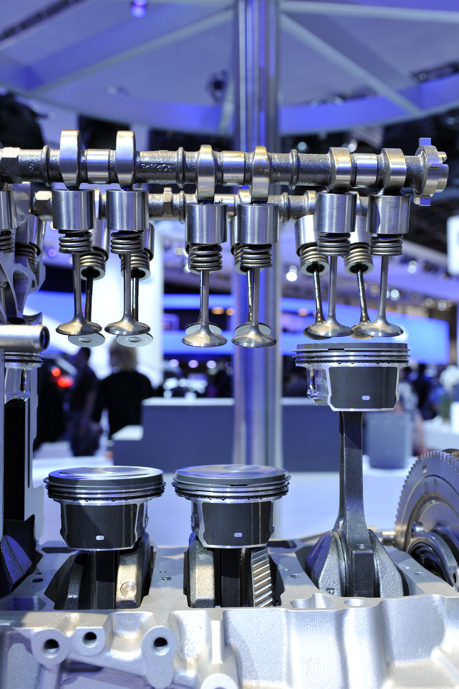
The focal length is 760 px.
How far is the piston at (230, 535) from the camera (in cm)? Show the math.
Edge pixels: (230, 464), (230, 607)
Physical size ~ 11.2 cm
Size in pixels = 607 - 464 = 143 px
Depth = focal length * physical size / size in pixels = 760 * 11.2 / 143 = 59.5 cm
